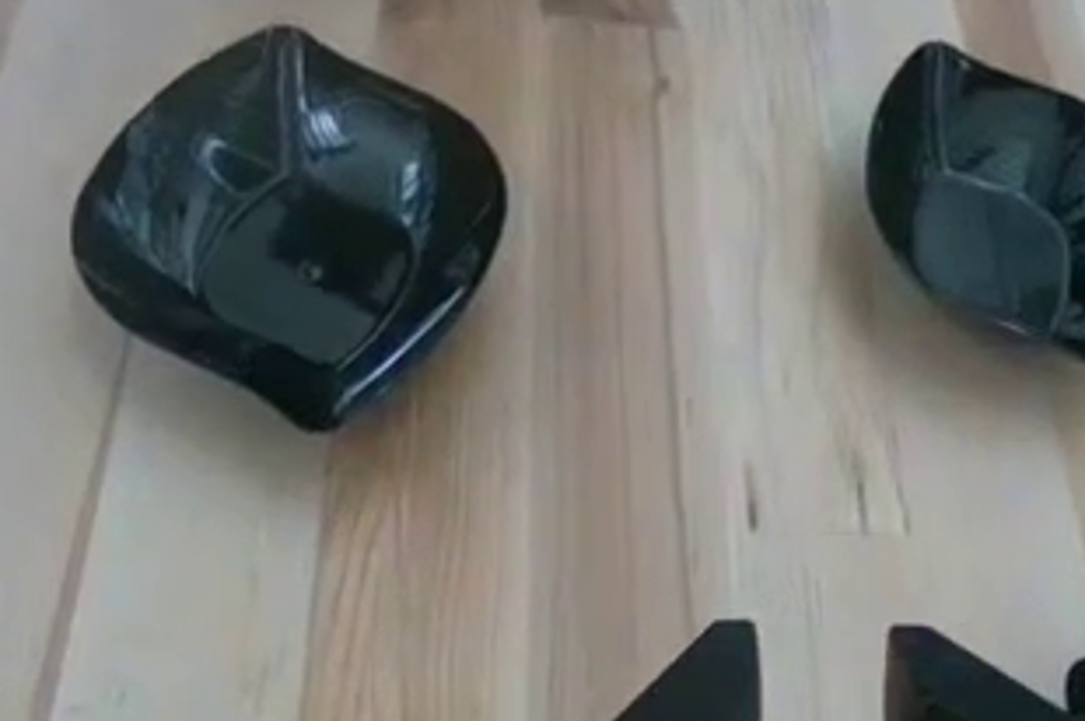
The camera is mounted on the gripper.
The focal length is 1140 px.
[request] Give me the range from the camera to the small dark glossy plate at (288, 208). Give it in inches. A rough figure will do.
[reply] The estimated depth of the small dark glossy plate at (288, 208) from the camera is 10 inches.
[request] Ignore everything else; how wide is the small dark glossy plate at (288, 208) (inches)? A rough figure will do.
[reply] A gripper closing on the small dark glossy plate at (288, 208) needs an opening of about 3 inches.
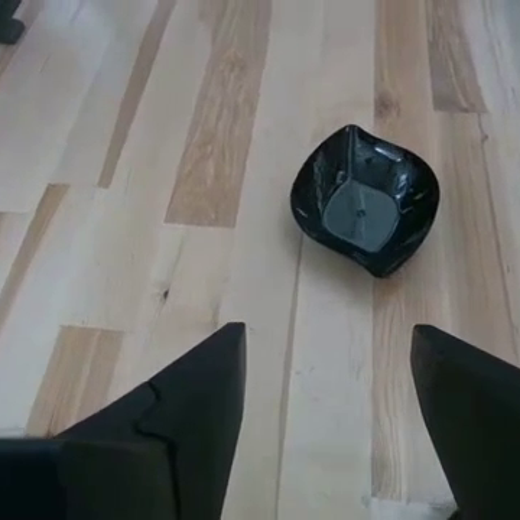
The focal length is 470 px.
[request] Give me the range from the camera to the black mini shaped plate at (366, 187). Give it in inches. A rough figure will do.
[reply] The estimated depth of the black mini shaped plate at (366, 187) from the camera is 12 inches.
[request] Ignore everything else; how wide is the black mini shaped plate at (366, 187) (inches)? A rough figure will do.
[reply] A gripper closing on the black mini shaped plate at (366, 187) needs an opening of about 3 inches.
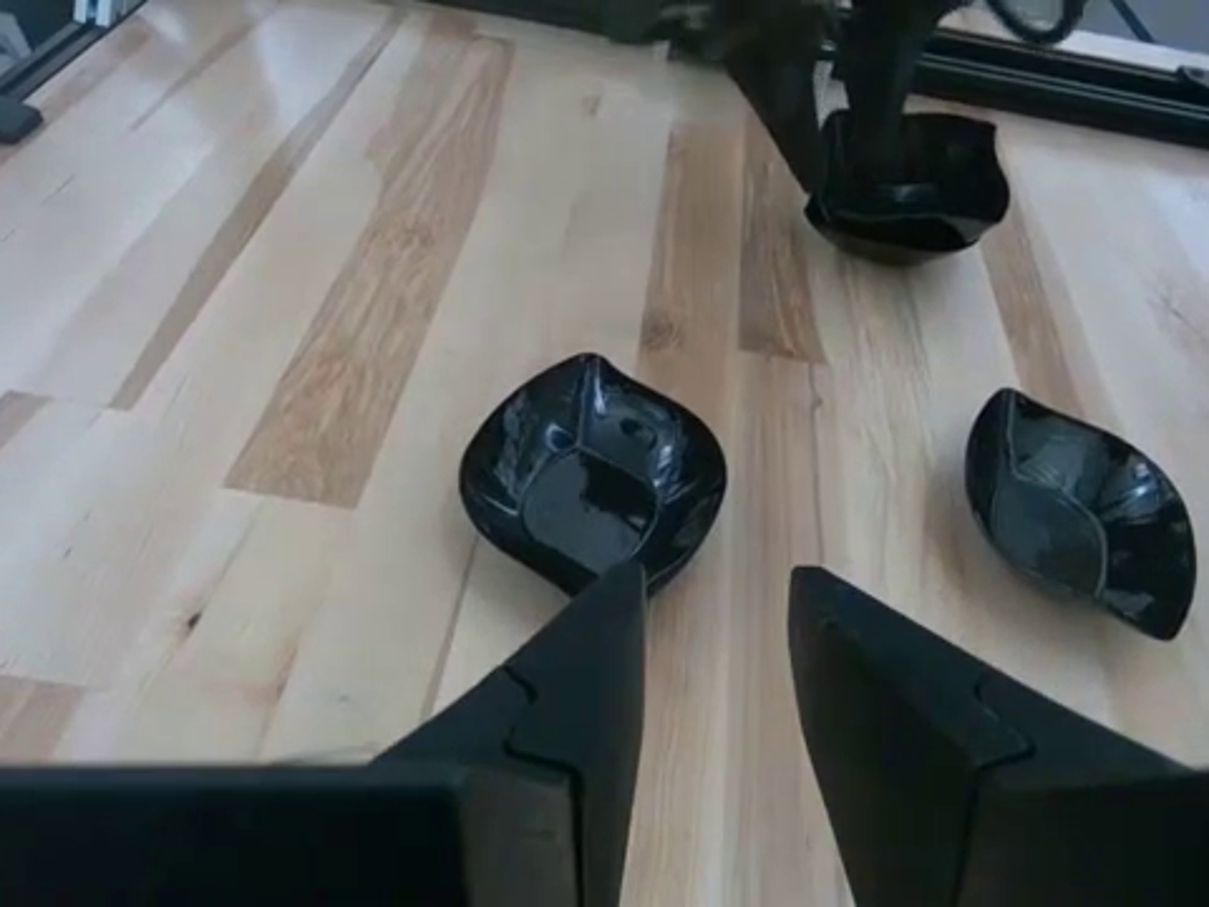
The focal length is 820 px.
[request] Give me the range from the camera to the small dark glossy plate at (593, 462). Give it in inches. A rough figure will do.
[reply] The estimated depth of the small dark glossy plate at (593, 462) from the camera is 11 inches.
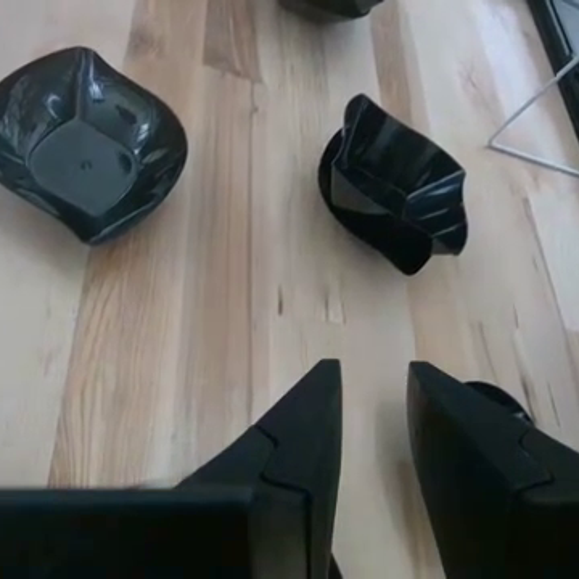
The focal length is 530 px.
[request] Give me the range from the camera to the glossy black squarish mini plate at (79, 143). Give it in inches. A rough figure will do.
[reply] The estimated depth of the glossy black squarish mini plate at (79, 143) from the camera is 10 inches.
